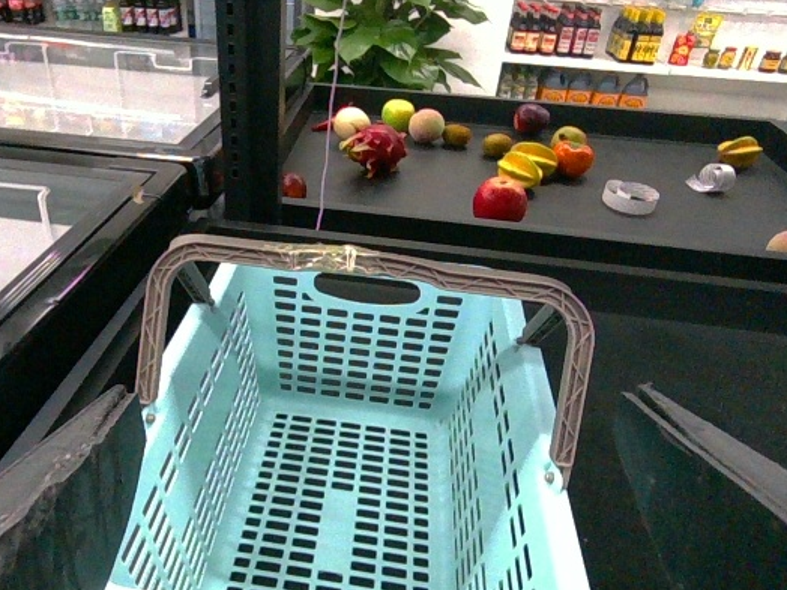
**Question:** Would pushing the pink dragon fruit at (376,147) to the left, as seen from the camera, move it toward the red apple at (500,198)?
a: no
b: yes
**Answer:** a

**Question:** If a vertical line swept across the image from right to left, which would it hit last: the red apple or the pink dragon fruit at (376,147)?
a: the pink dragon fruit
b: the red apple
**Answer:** a

